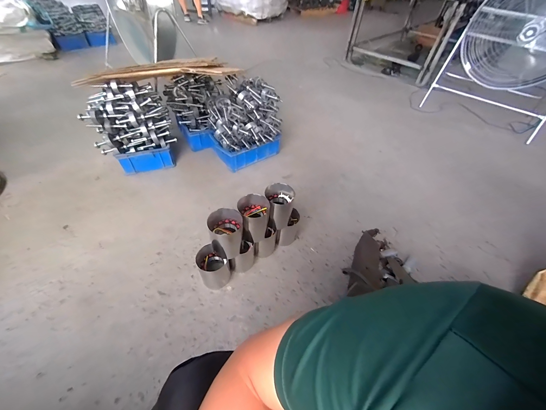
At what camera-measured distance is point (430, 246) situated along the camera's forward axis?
1.149 metres

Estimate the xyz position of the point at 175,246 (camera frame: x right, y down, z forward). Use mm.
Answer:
(-449, 190, 1052)

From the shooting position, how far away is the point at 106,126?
1153 millimetres

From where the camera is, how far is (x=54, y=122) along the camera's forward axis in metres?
1.595

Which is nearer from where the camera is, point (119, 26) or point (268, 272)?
point (268, 272)

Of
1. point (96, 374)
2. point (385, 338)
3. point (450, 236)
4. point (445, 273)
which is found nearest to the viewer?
point (385, 338)

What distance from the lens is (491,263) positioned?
112.0 centimetres

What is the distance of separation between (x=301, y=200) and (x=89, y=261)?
104.1 cm

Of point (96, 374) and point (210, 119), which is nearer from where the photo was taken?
point (96, 374)

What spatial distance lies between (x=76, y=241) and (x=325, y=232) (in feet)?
3.815

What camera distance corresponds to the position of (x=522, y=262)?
1113 mm

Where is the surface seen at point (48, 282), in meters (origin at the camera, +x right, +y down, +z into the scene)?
(-0.885, 0.305, 0.906)

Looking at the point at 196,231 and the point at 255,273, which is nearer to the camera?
the point at 255,273

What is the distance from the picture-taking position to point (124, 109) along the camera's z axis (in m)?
1.153

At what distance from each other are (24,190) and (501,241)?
247.3 centimetres

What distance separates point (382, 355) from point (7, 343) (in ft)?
3.894

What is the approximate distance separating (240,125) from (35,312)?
1.172 metres

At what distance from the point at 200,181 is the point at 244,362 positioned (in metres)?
1.197

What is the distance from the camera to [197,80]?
140.4 centimetres

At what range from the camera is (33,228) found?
1053 mm

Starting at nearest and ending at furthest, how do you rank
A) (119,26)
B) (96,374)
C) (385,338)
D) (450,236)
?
(385,338) → (96,374) → (450,236) → (119,26)

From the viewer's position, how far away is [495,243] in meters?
1.169

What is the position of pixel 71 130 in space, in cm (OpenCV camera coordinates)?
(-133.4, -49.4, 152.3)
